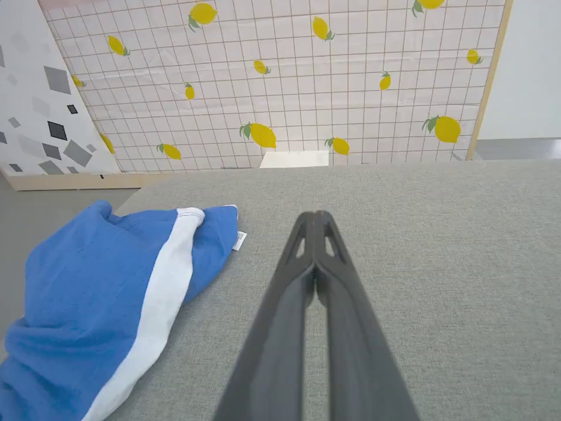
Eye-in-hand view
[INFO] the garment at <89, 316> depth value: 0.219 m
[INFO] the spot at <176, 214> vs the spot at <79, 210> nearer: The spot at <176, 214>
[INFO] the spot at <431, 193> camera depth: 0.347 m
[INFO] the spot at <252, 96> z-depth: 0.863 m
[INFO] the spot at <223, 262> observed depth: 0.286 m
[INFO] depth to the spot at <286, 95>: 0.846 m
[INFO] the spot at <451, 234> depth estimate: 0.284 m
